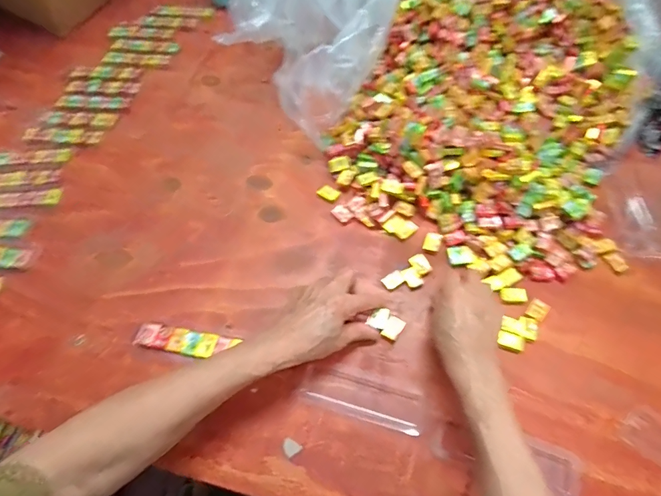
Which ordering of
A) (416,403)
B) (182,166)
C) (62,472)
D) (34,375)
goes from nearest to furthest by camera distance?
(62,472), (416,403), (34,375), (182,166)

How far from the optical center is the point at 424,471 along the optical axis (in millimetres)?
383

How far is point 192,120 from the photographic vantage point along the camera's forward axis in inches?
25.43

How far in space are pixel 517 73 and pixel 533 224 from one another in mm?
291

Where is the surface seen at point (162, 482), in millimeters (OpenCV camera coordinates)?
(-306, 431, 752)

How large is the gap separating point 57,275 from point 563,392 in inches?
23.75

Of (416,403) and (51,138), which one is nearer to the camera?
(416,403)

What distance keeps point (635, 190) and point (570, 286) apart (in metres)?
0.20

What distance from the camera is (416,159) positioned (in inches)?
20.65

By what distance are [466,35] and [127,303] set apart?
25.00 inches

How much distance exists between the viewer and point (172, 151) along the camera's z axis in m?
0.60

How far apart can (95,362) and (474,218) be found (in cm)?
47.5

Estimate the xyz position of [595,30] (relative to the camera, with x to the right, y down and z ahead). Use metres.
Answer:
(0.445, -0.365, 0.628)

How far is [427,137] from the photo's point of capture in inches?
20.97

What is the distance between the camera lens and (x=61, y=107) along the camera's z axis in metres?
0.67

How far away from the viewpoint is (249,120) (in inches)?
24.47

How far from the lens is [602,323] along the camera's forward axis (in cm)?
44.2

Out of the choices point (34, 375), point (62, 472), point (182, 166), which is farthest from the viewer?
point (182, 166)

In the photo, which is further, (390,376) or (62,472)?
(390,376)

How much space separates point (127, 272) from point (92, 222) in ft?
0.33

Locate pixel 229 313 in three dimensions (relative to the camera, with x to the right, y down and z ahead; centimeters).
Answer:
(-11.7, 7.7, 47.5)

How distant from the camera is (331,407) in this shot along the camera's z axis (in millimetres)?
413
